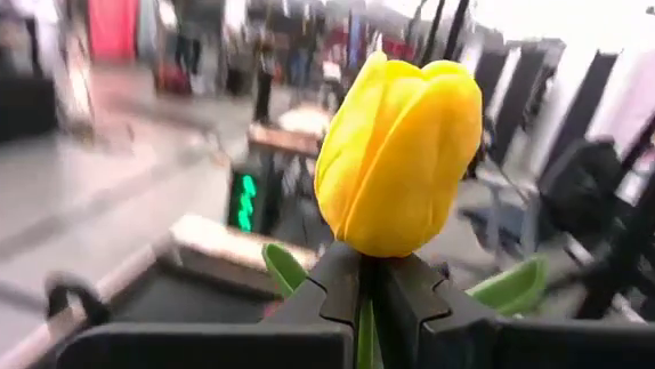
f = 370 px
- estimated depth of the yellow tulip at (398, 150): 0.3 ft
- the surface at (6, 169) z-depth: 8.6 ft
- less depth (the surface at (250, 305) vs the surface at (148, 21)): the surface at (250, 305)
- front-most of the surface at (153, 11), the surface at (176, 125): the surface at (176, 125)
